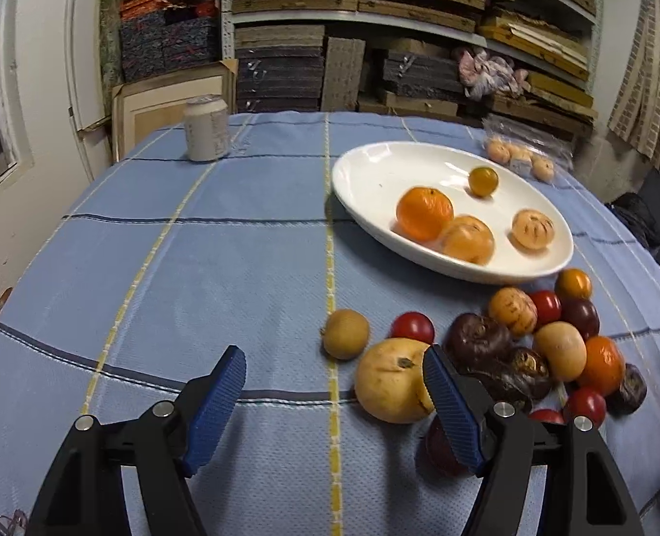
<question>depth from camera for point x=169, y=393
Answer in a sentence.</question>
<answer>Along the camera's viewing axis, point x=169, y=393 is 145 mm out.</answer>
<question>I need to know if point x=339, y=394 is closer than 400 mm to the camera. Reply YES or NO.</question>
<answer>YES</answer>
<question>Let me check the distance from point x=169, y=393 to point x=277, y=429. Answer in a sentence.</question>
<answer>distance from point x=169, y=393 to point x=277, y=429 is roughly 67 mm</answer>
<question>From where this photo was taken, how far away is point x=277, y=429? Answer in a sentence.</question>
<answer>The distance from the camera to point x=277, y=429 comes out to 137 mm.</answer>
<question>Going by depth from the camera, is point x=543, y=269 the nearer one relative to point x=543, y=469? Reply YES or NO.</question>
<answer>NO</answer>
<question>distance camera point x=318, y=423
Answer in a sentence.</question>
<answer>The range from the camera to point x=318, y=423 is 141 mm.</answer>
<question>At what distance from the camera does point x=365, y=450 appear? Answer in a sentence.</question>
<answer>Measured from the camera, point x=365, y=450 is 131 mm away.</answer>
